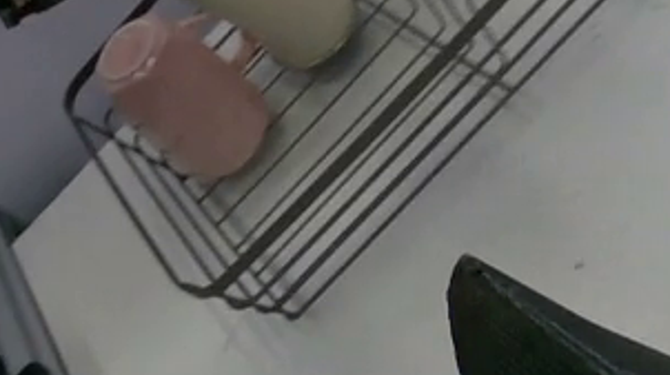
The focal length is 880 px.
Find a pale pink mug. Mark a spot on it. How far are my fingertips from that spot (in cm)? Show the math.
Where the fingertips would meet: pixel (211, 261), depth ≈ 14.9 cm
Pale pink mug: pixel (189, 98), depth ≈ 57.5 cm
Ahead = object depth - fingertip depth = 57.5 - 14.9 = 42.6 cm
Right of the fingertips ≈ -1.8 cm
Down from the fingertips ≈ -5.5 cm
Straight-line distance = √(ahead² + right² + down²) = √(42.6² + (-1.8)² + (-5.5)²) = 43.0 cm
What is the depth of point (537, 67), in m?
0.540
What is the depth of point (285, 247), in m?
0.591
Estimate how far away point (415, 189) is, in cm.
54.9
